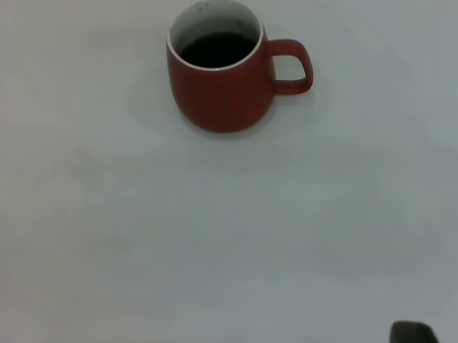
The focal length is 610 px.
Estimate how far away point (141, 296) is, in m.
0.491
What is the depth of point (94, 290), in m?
0.494
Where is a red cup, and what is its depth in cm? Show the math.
Position in the image: (223, 69)
Edges: (195, 4), (265, 114)
Span in pixels = √((265 - 195)² + (114 - 4)²) = 130 px
Real span ≈ 11.3 cm
Distance from the camera = focal length · real span / span in pixels = 610 · 11.3 / 130 = 53.0 cm
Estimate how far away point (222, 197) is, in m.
0.536
